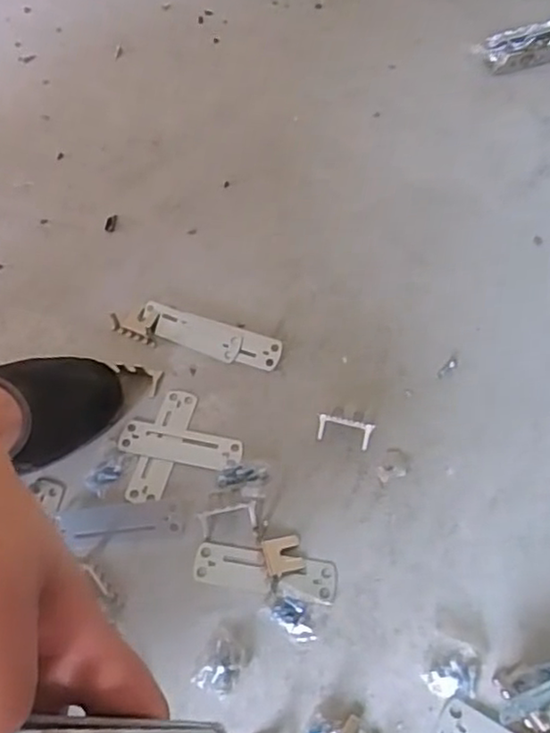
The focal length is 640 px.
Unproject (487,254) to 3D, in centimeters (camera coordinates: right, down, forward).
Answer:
(19.5, -10.4, 59.0)

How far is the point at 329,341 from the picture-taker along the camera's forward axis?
21.33 inches

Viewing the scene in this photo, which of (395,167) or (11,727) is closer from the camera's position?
(11,727)

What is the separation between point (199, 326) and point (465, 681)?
32.0cm

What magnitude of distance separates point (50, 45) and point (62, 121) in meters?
0.17

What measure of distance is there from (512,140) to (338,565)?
1.591 feet

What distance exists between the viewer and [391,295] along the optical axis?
572 millimetres

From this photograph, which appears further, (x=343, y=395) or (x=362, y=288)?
(x=362, y=288)

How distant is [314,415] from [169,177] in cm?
32.2

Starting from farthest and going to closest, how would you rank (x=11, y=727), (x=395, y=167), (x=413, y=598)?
(x=395, y=167) > (x=413, y=598) > (x=11, y=727)

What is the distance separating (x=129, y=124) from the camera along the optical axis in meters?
0.71

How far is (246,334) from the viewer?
0.54 meters

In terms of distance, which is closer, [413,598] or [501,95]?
[413,598]

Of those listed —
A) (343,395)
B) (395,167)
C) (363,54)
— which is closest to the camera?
(343,395)

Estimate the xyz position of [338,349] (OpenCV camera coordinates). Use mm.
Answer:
(53, -15, 538)

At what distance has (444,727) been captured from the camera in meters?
0.40

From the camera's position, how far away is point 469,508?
0.47 meters

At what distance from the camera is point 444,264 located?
58.8 centimetres

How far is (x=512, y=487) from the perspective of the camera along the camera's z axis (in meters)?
0.47

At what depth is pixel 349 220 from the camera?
0.63 meters

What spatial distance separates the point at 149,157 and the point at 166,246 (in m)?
0.14

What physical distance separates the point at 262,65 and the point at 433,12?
24.8 cm

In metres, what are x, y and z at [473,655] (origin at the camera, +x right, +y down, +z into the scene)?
(0.122, 0.177, 0.416)
